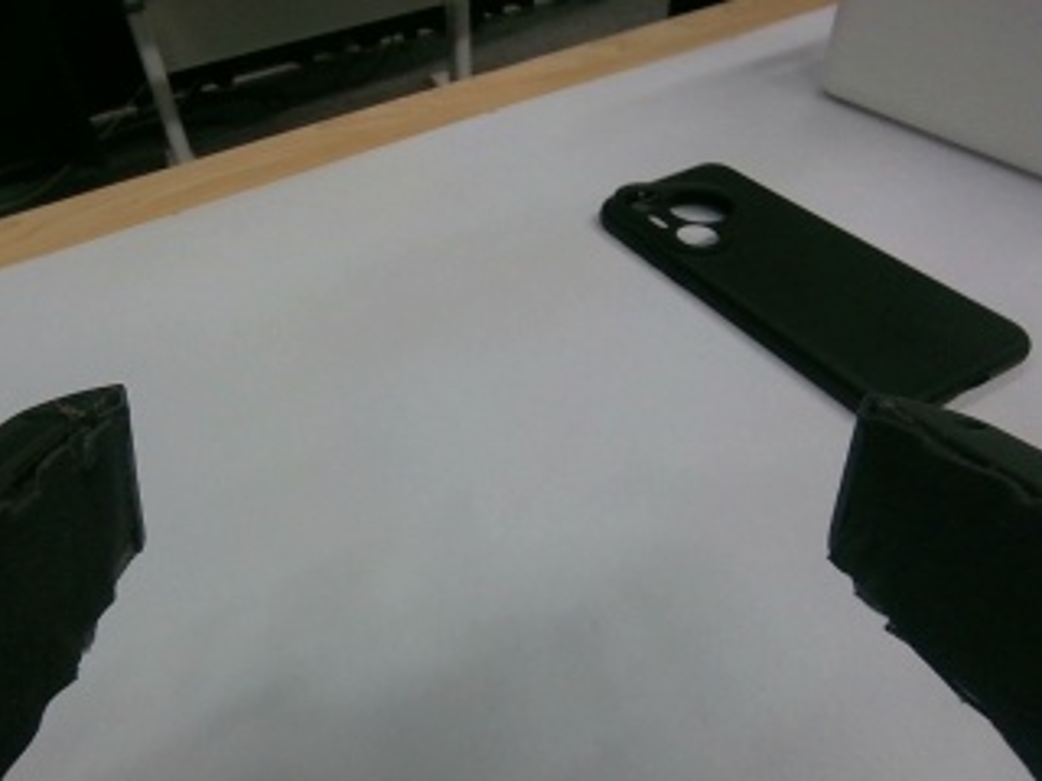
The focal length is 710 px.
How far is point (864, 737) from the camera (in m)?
0.173
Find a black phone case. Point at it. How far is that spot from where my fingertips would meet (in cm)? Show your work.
Where the fingertips would meet: pixel (480, 438), depth ≈ 11.4 cm
Black phone case: pixel (864, 323), depth ≈ 26.4 cm
Forward = object depth - fingertip depth = 26.4 - 11.4 = 15.0 cm
Right of the fingertips ≈ 15.7 cm
Down from the fingertips ≈ -3.3 cm
Straight-line distance = √(forward² + right² + down²) = √(15.0² + 15.7² + (-3.3)²) = 22.0 cm
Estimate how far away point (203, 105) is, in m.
1.988
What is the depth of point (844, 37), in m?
0.387
